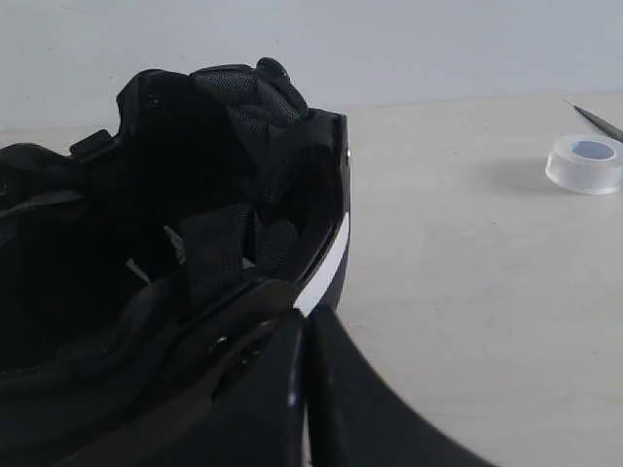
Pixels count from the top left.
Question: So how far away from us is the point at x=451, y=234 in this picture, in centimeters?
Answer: 43.6

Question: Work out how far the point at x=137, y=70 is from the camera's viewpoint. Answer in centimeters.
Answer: 65.3

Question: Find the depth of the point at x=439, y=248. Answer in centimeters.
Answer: 42.0

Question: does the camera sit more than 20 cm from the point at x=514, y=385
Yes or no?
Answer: Yes.

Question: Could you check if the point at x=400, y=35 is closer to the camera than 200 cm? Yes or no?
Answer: Yes.

